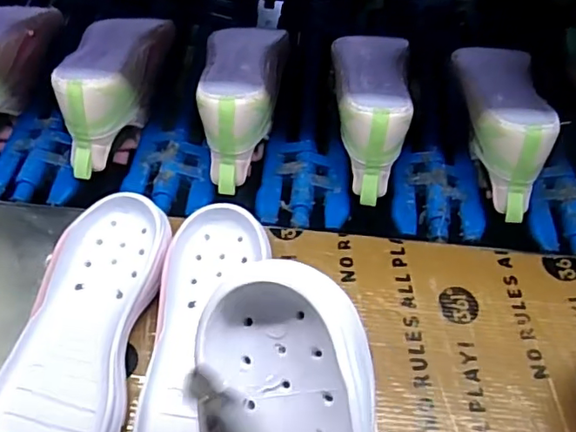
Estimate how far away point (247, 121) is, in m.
0.555
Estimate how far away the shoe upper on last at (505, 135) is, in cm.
58.5
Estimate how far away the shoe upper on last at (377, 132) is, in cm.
59.4
